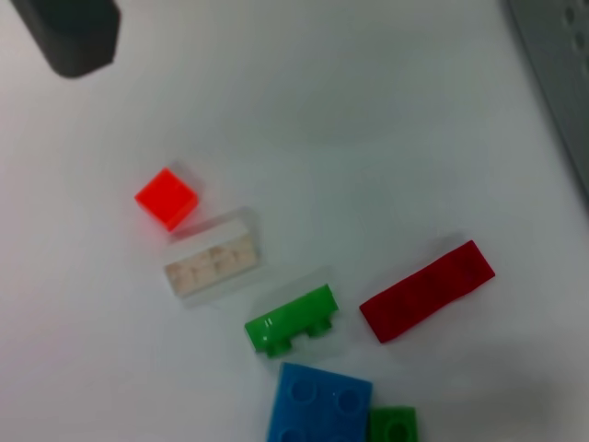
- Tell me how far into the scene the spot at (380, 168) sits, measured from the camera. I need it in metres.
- 0.219 metres
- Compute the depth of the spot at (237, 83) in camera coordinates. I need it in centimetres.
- 22.3 centimetres
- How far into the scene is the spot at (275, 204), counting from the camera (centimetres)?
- 21.0 centimetres
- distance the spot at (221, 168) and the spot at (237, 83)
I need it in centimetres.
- 3.7 centimetres
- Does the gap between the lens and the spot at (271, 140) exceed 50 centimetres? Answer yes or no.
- No
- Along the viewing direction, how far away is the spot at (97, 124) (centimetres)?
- 21.1 centimetres
